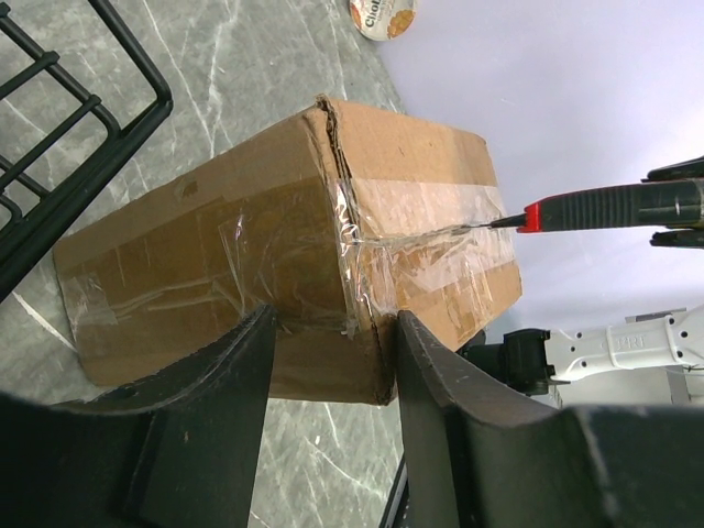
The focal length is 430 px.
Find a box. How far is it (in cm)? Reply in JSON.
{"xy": [328, 219], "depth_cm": 13.0}
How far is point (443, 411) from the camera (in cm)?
6.7
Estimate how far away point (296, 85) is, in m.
0.48
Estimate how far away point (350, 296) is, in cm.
13.0
